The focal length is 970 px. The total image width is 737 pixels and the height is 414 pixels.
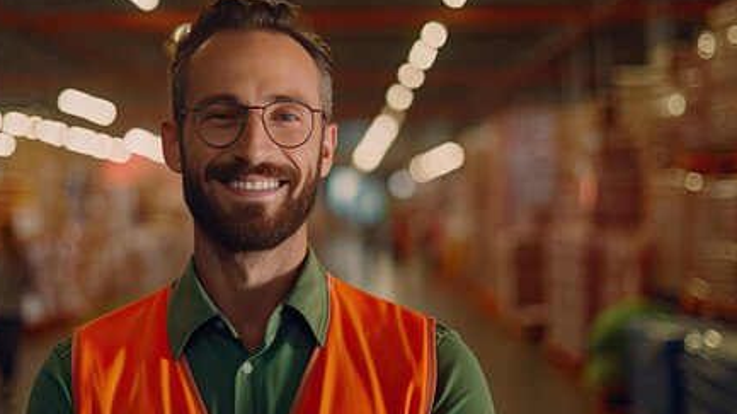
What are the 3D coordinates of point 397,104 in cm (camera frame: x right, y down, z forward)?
(72, -255, 2433)

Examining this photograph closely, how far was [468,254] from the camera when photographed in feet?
56.9

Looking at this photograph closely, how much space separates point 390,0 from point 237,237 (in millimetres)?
14355

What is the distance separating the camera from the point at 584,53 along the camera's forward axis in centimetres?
1674

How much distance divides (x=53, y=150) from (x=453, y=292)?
27.7 feet

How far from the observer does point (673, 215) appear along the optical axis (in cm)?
681

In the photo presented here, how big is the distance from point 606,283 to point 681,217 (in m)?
1.85

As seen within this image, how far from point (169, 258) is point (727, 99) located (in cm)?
1426

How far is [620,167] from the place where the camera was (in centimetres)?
889

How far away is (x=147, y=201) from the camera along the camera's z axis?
19.0 m

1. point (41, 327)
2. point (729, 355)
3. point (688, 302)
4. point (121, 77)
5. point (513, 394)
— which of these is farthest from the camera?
point (121, 77)

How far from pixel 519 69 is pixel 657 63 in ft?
42.5

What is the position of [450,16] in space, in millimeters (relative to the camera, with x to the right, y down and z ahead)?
(1071, -2509, 12888)

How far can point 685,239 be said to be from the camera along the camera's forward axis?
6628mm

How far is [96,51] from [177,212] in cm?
387

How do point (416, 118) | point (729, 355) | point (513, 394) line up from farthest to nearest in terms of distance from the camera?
point (416, 118)
point (513, 394)
point (729, 355)

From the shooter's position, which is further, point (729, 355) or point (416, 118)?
point (416, 118)

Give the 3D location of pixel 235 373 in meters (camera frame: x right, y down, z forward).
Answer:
(-0.27, 0.33, 1.92)

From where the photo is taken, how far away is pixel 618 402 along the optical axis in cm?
737

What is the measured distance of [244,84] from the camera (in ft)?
6.06

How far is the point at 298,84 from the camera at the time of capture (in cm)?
188

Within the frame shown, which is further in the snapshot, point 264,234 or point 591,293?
point 591,293
